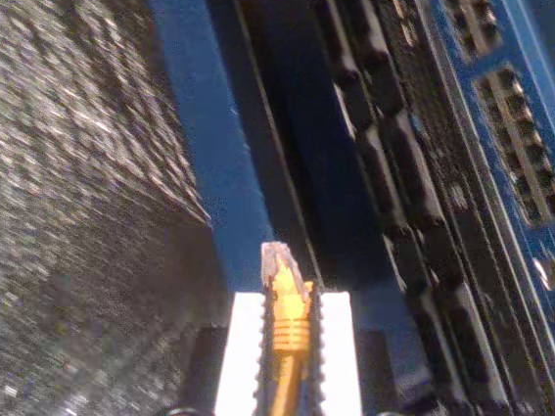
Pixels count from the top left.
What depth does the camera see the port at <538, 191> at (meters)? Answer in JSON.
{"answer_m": 0.314}
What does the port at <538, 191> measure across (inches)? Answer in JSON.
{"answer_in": 0.9}
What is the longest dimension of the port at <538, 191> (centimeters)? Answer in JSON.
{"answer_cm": 8.7}
